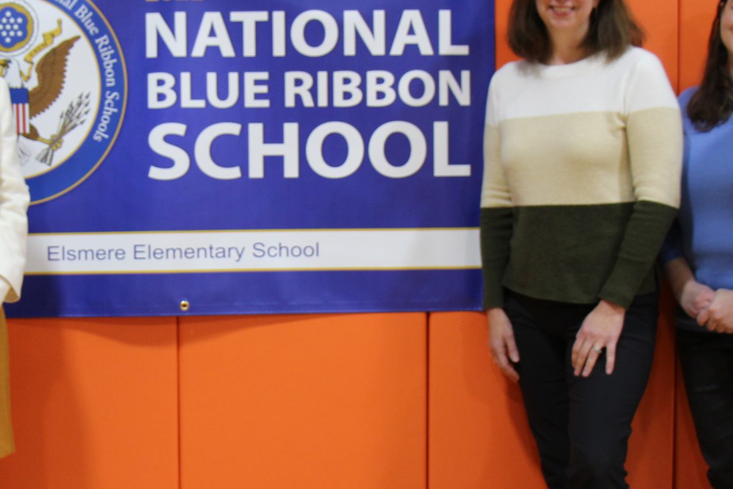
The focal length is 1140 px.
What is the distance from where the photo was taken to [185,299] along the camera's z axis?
294 centimetres

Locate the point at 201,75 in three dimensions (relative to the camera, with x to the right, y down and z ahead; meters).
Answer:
(-0.43, -0.44, 2.94)

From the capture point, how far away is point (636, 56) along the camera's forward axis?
8.81 ft

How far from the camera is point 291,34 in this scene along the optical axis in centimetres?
297

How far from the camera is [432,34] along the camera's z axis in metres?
3.01

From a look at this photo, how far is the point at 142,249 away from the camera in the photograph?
9.59 ft

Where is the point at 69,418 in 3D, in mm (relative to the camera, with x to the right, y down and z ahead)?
(-782, 459, 2941)

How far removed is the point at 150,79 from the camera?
292 centimetres

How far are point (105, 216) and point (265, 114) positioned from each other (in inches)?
19.3

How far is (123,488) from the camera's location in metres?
2.96

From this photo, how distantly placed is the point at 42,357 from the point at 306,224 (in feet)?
2.54

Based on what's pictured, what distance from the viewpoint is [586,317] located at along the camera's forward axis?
2666 millimetres

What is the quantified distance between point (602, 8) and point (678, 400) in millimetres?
1071

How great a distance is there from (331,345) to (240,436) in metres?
0.34

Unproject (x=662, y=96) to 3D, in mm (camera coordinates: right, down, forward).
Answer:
(656, -330, 2641)

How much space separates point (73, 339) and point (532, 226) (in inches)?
47.5

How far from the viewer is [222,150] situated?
294 cm

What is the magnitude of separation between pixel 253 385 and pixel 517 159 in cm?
91
